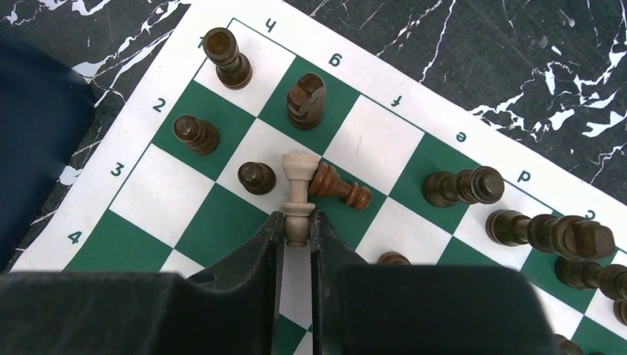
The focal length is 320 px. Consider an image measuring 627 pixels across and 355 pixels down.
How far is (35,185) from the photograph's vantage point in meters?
0.143

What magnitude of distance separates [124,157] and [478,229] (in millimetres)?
175

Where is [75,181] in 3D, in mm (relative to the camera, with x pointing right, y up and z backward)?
(-115, 0, -153)

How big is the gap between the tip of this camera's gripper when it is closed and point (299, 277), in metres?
0.028

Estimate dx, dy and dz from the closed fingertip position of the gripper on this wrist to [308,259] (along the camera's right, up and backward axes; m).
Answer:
(0.005, -0.019, -0.003)

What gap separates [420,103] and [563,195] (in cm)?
8.5

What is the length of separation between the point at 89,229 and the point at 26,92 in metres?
0.065

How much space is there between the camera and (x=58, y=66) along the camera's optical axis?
0.139 metres

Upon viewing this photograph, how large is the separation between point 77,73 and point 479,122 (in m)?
0.198

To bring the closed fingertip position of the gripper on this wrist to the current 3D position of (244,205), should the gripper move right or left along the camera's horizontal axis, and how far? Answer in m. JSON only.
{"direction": "left", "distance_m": 0.025}

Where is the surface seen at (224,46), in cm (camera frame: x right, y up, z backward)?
(-3.6, 5.4, -13.0)

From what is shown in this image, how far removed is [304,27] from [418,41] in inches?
2.30

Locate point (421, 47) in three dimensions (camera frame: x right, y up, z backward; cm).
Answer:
(5.4, 6.8, -16.2)

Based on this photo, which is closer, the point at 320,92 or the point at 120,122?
the point at 320,92

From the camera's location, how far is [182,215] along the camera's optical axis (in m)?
0.152

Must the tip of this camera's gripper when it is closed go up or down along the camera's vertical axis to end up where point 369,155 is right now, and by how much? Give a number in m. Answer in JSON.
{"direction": "up", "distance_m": 0.030}

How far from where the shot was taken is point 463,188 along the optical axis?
4.75 inches

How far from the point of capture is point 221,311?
48 mm

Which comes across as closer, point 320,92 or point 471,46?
point 320,92

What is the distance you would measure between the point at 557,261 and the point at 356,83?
0.429 feet

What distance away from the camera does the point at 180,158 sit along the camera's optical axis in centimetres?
15.4

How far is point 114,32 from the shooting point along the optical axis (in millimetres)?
159

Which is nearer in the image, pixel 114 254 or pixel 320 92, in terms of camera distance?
pixel 320 92

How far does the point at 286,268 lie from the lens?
15.1 cm

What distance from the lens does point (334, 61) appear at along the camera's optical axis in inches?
6.26
